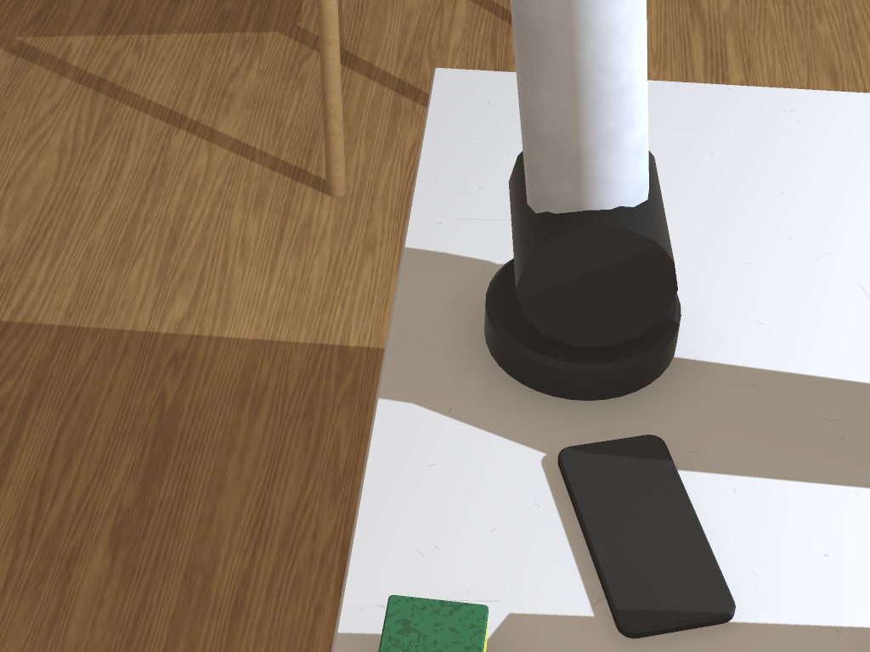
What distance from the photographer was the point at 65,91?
2.418m

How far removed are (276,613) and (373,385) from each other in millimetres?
371

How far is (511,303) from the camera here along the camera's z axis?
3.445 ft

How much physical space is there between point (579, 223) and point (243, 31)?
1722 millimetres

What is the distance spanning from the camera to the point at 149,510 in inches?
69.84

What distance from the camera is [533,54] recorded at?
88.6 cm

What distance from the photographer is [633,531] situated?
0.934 metres

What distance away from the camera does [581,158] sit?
920 millimetres

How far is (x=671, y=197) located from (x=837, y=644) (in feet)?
1.413

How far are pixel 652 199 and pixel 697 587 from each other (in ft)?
0.836

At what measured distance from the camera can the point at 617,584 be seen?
90.4cm

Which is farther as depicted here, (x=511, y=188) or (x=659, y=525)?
(x=511, y=188)

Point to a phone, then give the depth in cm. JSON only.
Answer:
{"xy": [645, 537], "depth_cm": 93.1}

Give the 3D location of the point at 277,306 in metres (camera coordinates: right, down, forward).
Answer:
(-0.215, -0.027, 2.041)

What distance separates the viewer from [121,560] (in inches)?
67.68

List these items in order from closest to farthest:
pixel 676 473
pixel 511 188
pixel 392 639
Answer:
pixel 392 639
pixel 676 473
pixel 511 188

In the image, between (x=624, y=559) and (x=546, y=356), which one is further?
(x=546, y=356)

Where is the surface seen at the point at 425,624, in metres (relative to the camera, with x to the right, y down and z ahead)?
(-0.005, 0.168, 0.844)
